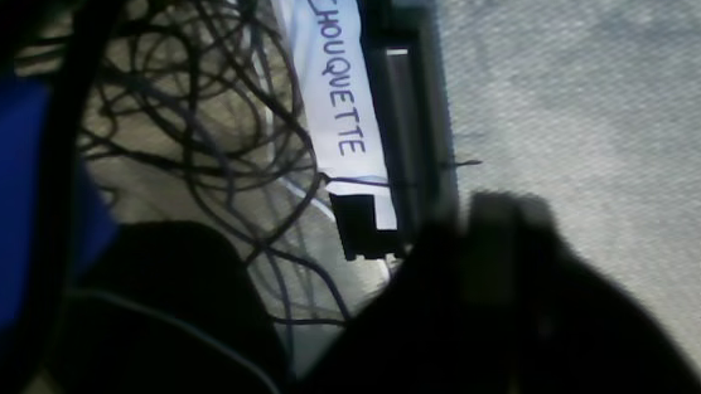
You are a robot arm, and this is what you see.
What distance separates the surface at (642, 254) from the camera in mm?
about 624 mm
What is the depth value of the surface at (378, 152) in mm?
about 604 mm
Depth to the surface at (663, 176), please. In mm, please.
about 582 mm
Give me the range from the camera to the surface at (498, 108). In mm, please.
about 586 mm
